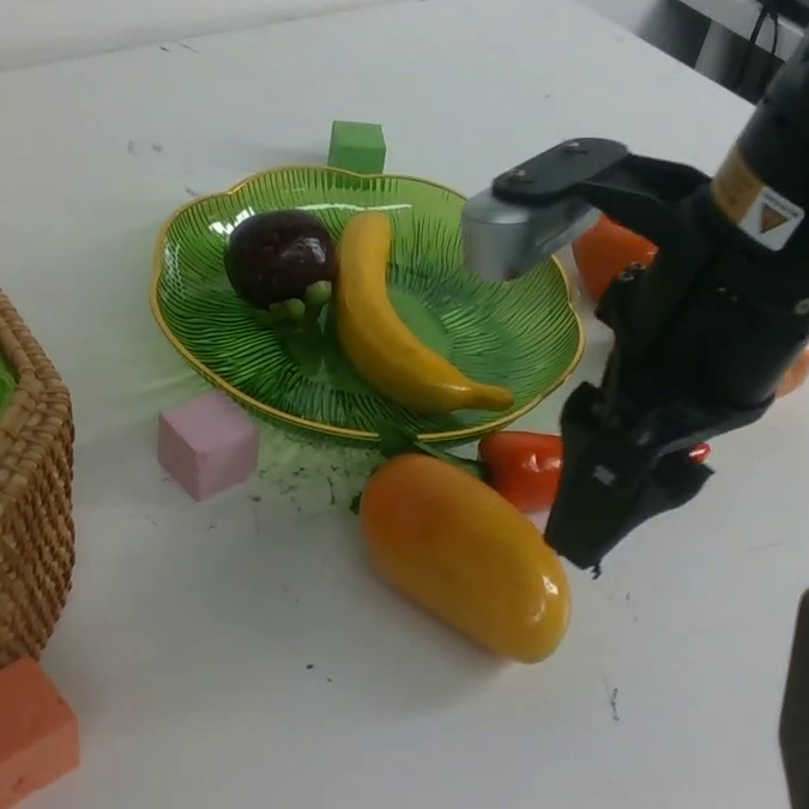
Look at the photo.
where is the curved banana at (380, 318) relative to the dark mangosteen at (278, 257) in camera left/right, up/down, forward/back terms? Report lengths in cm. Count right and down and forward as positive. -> [5.6, 3.4, -1.0]
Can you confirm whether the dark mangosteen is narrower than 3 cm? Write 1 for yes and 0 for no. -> 0
